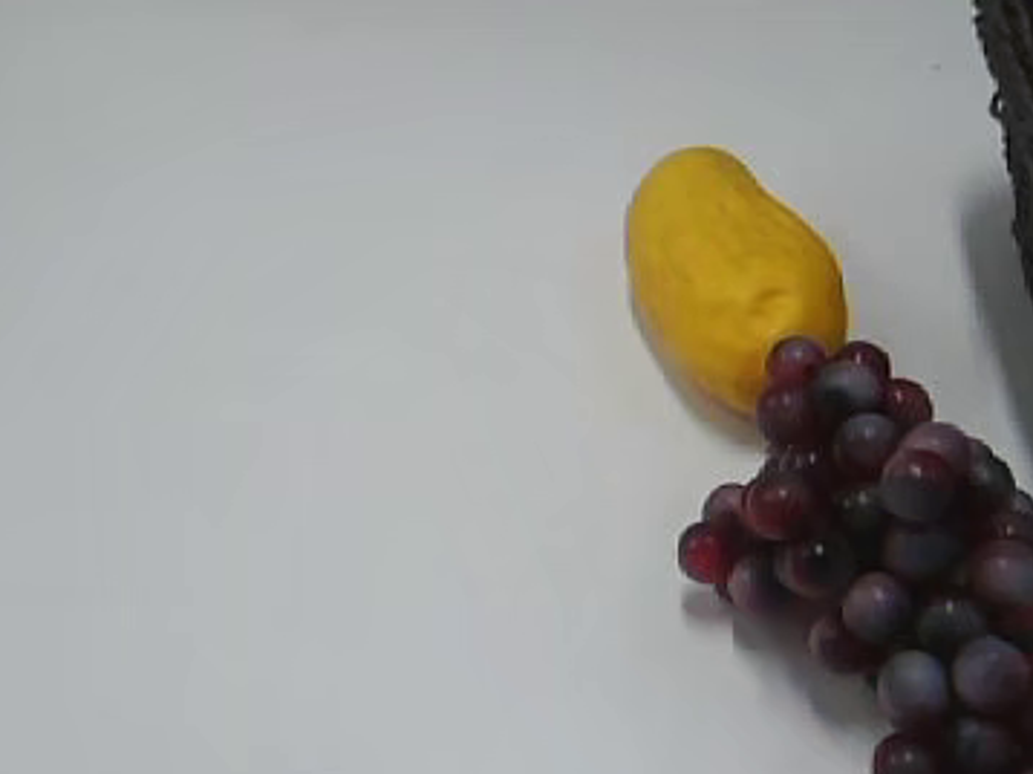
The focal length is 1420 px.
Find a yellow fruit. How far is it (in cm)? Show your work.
Position in the image: (728, 272)
Endpoints: (659, 343), (791, 211)
Span in pixels = √((791 - 659)² + (343 - 211)²) = 187 px
Actual span ≈ 6.2 cm
Depth = focal length × actual span / span in pixels = 1420 × 6.2 / 187 = 47.1 cm
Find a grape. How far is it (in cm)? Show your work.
Position in the image: (994, 674)
Endpoints: (953, 674), (1028, 674)
Span in pixels = 1028 - 953 = 75 px
Actual span ≈ 1.7 cm
Depth = focal length × actual span / span in pixels = 1420 × 1.7 / 75 = 32.2 cm
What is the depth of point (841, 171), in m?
0.56
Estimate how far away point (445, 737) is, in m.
0.39
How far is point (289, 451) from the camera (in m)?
0.46
